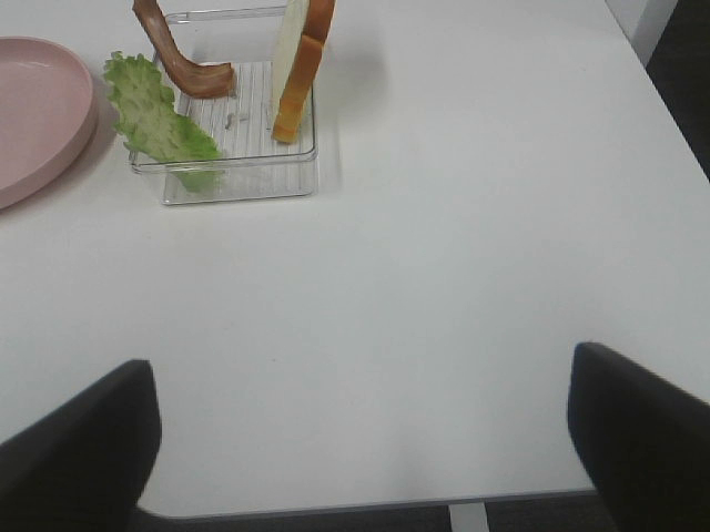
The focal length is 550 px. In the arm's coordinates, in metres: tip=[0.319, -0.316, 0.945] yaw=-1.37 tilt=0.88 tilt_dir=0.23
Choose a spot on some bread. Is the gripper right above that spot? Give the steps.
Bread: at (306, 17)
Spot straight below the gripper: (357, 492)
Offset right in the picture ≈ -0.032 m
Offset up in the picture ≈ 0.285 m
Picture right, in the arm's axes = (cos(yaw), sin(yaw)) = (cos(-1.37), sin(-1.37)) = (0.199, -0.980)
Picture up, in the arm's axes = (-sin(yaw), cos(yaw)) = (0.980, 0.199)
Move = offset right × picture right + offset up × picture up = -0.032 × (0.199, -0.980) + 0.285 × (0.980, 0.199) = (0.273, 0.088) m
Target = tip + move = (0.319, -0.316) + (0.273, 0.088) = (0.592, -0.228) m
Length of the move = √(0.273² + 0.088²) = 0.287 m
Lined up (within 0.02 m)? 0.287 ≥ 0.02, so no
